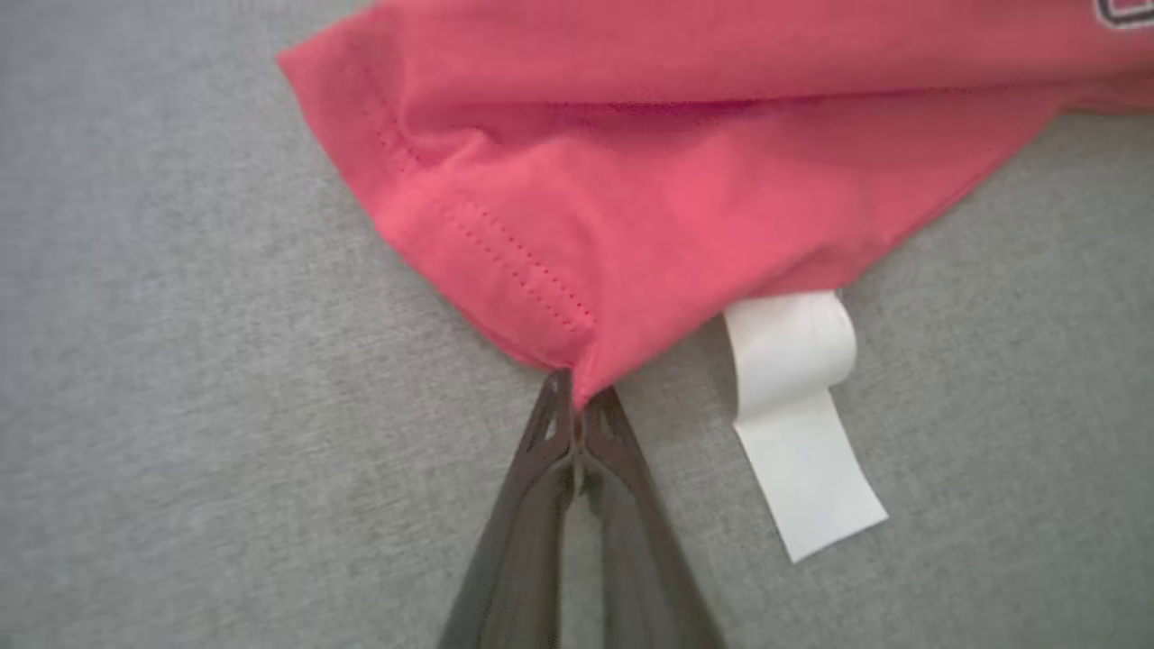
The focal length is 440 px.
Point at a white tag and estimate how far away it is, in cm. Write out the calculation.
Location: (794, 406)
Endpoints: (779, 298), (824, 547)
Apparent span = √((824 - 779)² + (547 - 298)²) = 253 px
Physical span ≈ 5.9 cm
Distance from the camera = focal length · physical span / apparent span = 440 · 5.9 / 253 = 10.3 cm
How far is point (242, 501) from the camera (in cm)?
9.4
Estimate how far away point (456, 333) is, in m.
0.105
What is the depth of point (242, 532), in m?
0.093
